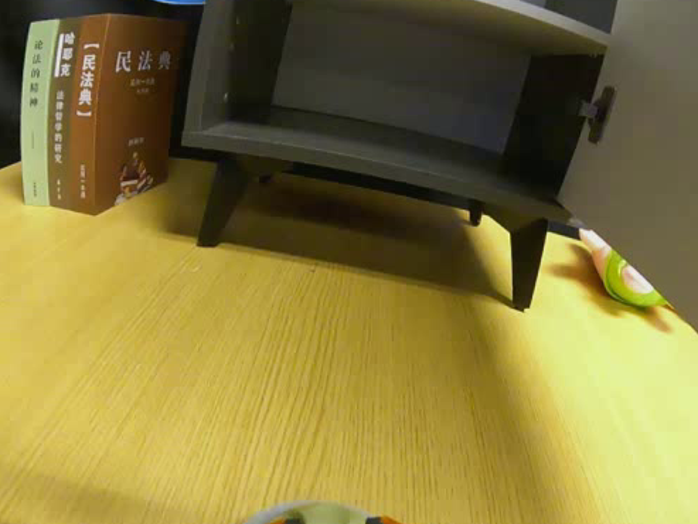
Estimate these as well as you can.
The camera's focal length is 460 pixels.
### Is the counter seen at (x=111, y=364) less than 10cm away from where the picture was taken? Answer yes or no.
no

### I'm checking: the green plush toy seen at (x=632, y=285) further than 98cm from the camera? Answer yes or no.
no

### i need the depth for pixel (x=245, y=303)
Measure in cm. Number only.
35.0

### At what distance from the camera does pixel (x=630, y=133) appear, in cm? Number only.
28.3

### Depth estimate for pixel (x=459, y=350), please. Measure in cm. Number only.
34.9

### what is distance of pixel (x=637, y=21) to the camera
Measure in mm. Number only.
270

